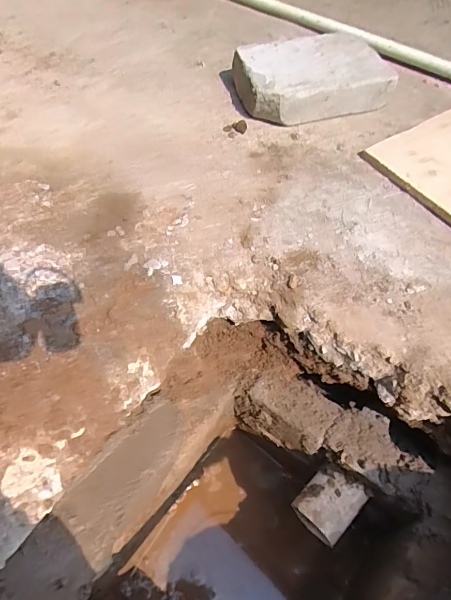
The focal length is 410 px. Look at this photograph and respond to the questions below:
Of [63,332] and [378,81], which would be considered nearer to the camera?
[63,332]

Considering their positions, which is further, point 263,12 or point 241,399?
point 263,12

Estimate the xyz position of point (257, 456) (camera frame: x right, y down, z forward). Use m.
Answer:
(0.074, 0.365, 0.956)

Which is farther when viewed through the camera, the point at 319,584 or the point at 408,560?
the point at 319,584

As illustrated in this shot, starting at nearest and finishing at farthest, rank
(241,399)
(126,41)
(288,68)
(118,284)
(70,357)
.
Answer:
(70,357) < (118,284) < (241,399) < (288,68) < (126,41)

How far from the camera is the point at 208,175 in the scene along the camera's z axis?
2.566ft

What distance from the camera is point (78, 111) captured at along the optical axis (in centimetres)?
88.2

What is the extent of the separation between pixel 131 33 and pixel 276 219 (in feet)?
2.44

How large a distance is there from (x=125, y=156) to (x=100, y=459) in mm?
551

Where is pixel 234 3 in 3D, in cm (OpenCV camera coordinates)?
(2.6, -84.6, 116.7)

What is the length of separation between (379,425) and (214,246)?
1.340 feet

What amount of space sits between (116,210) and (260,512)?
2.343 ft

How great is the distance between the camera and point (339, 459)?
26.12 inches

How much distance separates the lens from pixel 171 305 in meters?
0.63

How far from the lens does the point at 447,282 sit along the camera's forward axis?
661mm

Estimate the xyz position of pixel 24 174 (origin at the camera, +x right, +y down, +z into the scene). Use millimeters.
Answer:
(-376, -235, 766)

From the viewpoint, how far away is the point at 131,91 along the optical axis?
3.059 feet

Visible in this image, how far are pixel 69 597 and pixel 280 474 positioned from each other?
0.52 m

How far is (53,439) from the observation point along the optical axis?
1.705 ft

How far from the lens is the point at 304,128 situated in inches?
34.23

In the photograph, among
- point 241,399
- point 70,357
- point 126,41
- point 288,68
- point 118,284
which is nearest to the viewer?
point 70,357

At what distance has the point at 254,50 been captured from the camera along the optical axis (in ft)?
2.91

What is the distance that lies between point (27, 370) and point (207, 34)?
972mm
